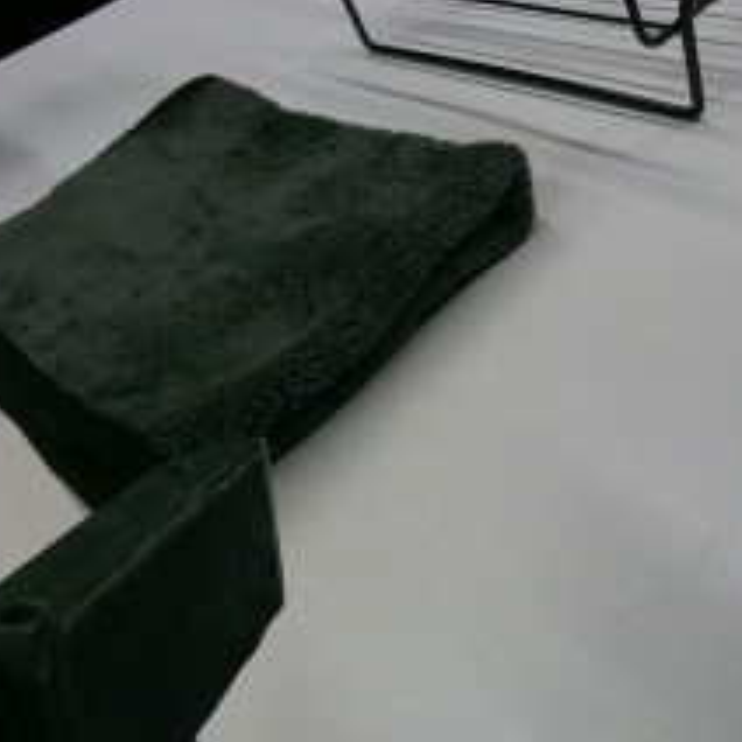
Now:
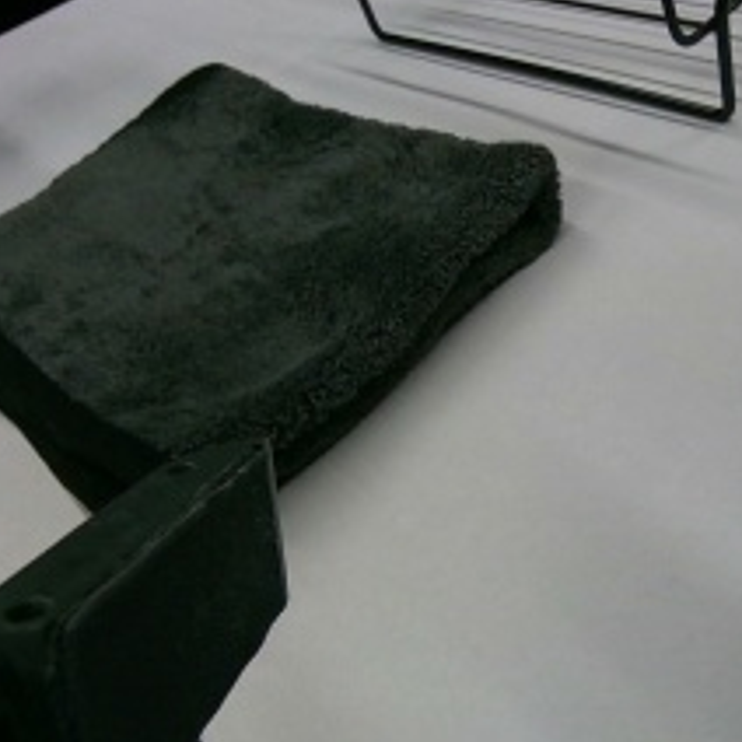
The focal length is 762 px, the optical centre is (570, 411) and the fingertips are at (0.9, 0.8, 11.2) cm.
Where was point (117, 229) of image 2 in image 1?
[111, 232]
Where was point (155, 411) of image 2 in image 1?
[140, 399]
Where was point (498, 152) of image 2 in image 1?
[473, 151]
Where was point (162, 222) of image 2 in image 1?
[154, 225]
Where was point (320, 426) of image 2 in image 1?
[296, 413]
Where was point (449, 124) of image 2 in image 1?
[430, 127]
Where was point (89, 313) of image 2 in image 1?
[82, 311]
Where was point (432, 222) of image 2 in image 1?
[406, 218]
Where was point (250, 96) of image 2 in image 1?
[241, 105]
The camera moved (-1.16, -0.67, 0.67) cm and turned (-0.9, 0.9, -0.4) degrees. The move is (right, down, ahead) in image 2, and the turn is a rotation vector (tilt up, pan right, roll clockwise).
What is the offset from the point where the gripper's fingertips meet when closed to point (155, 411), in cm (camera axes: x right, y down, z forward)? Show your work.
In image 1: (140, 399)
Lens distortion: small
With the camera's turn undone = (140, 399) rotated by (0.9, -0.9, 0.4) degrees = (124, 384)
Disparity in x = 124 − 155 = -31 px
Pixels from centre = 124 − 570 = -446 px
Depth = (focal length × move right − pixels from centre × move ahead) ÷ disparity = (762 × (-1.16) − (-446) × 0.67) ÷ (-31) = (-883.92 − (-298.82)) ÷ (-31) = -585.1 ÷ (-31) = 18.9 cm
Right of the camera = (x − centre x) × depth ÷ focal length = (155 − 570) × 18.9 ÷ 762 = -10.3 cm
Down from the camera = (y − centre y) × depth ÷ focal length = (411 − 411) × 18.9 ÷ 762 = 0.0 cm
Offset = (right, down, depth) − fingertips = (-10.3, 0.0, 18.9) − (0.9, 0.8, 11.2) = (-11.2, -0.8, 7.7) cm
Between the fingers? no
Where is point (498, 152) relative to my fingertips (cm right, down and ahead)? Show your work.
In image 1: (473, 151)
Lens distortion: small
With the camera's turn undone = (473, 151) rotated by (0.9, -0.9, 0.4) degrees = (462, 136)
Disparity in x = 462 − 498 = -36 px
Pixels from centre = 462 − 570 = -108 px
Depth = (focal length × move right − pixels from centre × move ahead) ÷ disparity = (762 × (-1.16) − (-108) × 0.67) ÷ (-36) = (-883.92 − (-72.36)) ÷ (-36) = -811.56 ÷ (-36) = 22.5 cm
Right of the camera = (x − centre x) × depth ÷ focal length = (498 − 570) × 22.5 ÷ 762 = -2.1 cm
Down from the camera = (y − centre y) × depth ÷ focal length = (152 − 411) × 22.5 ÷ 762 = -7.6 cm
Offset = (right, down, depth) − fingertips = (-2.1, -7.6, 22.5) − (0.9, 0.8, 11.2) = (-3.0, -8.4, 11.3) cm
Between the fingers? no
